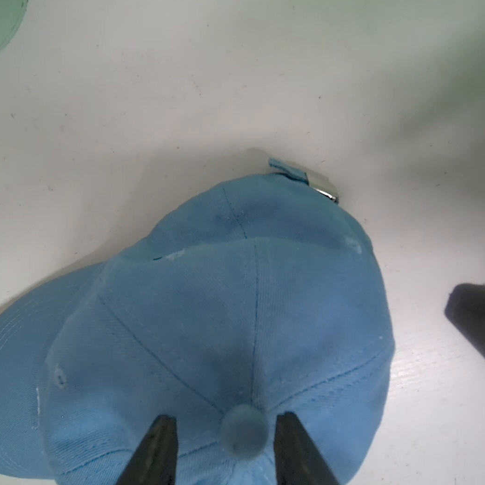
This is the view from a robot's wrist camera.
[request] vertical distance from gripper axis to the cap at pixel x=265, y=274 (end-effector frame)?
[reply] Should be 27 millimetres up.
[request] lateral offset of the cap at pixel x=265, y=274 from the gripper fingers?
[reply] From here, 14 millimetres right.
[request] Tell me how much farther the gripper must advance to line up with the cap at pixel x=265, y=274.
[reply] Looks like 39 millimetres.
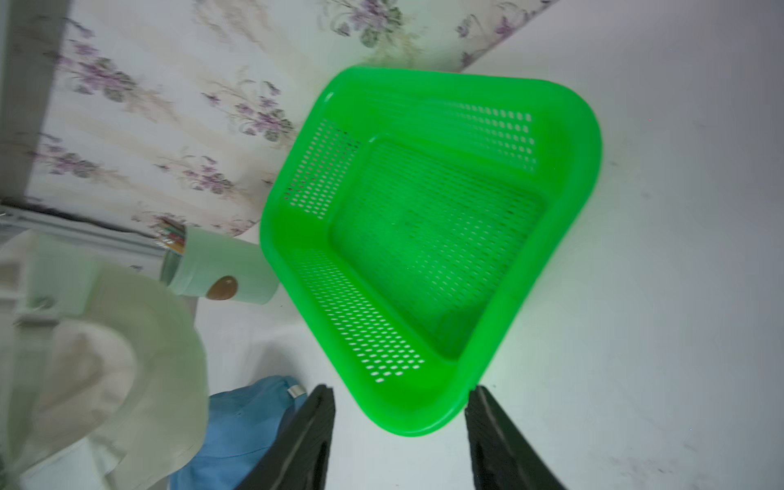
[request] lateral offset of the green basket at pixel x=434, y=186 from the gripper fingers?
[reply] From here, 48 millimetres right.
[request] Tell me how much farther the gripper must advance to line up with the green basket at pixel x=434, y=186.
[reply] Looks like 282 millimetres.
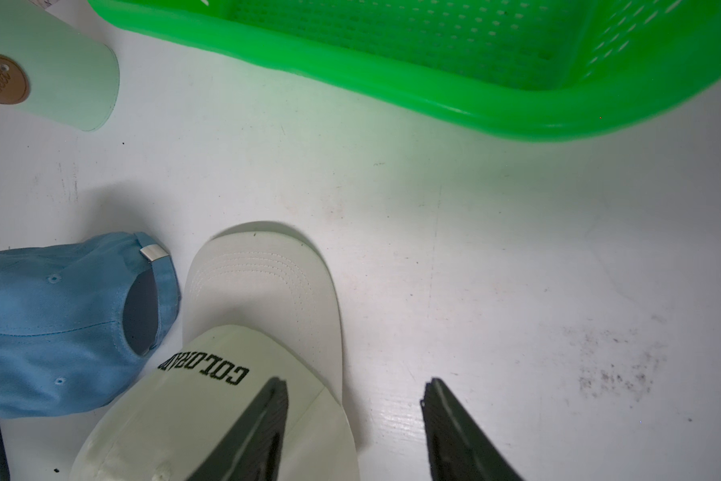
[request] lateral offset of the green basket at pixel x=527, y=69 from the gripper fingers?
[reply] From here, 115 millimetres right.
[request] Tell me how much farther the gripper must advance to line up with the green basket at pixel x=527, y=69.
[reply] Looks like 143 millimetres.
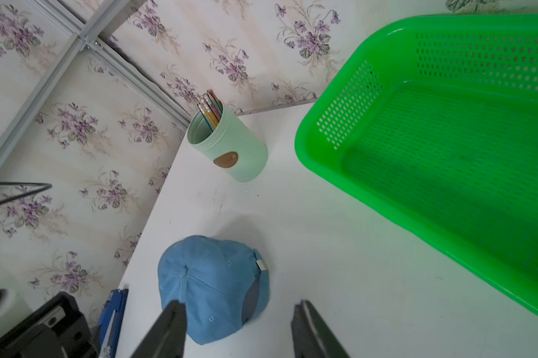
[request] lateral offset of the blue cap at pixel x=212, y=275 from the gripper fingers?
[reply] From here, 36 millimetres left.
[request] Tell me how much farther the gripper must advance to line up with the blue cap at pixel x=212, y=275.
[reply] Looks like 227 millimetres.
